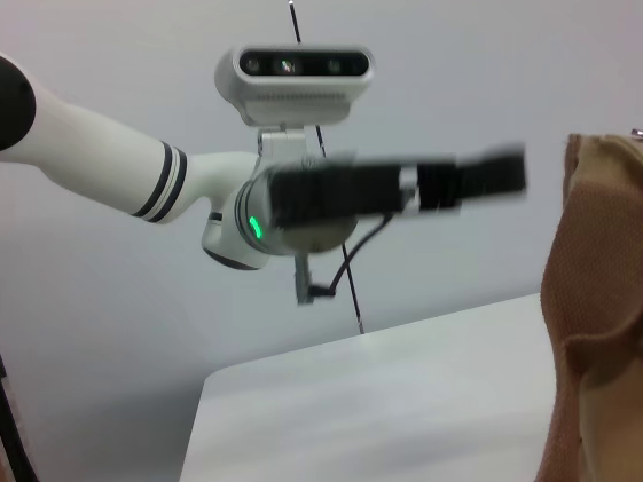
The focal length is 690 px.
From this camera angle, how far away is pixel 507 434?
520 millimetres

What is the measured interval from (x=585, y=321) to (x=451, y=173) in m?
0.16

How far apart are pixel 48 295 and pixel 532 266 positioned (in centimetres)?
56.8

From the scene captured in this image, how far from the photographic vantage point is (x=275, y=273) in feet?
2.69

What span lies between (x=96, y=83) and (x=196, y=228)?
7.63 inches

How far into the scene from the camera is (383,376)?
0.69m

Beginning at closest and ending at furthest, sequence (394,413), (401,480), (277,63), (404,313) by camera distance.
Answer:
(277,63), (401,480), (394,413), (404,313)

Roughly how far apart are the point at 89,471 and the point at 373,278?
1.332ft

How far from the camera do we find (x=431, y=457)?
51.3 centimetres

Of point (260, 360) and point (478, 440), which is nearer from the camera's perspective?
point (478, 440)

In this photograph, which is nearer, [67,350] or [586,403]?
[586,403]

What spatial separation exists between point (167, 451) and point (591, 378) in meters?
0.66

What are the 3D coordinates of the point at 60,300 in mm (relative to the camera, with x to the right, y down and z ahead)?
(-296, 68, 802)

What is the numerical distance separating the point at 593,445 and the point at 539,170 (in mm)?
575

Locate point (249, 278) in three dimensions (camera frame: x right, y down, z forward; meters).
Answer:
(-0.085, 0.044, 0.817)

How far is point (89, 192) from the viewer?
49.4 centimetres

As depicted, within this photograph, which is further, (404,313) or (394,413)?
(404,313)

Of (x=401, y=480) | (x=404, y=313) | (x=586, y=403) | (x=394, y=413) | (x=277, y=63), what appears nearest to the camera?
(x=586, y=403)

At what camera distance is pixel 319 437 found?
58.5 centimetres

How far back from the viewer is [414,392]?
631mm

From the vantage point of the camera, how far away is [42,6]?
76.4 cm

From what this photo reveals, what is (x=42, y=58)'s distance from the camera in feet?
2.54

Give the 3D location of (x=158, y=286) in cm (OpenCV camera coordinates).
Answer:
(-18.7, 5.3, 80.8)
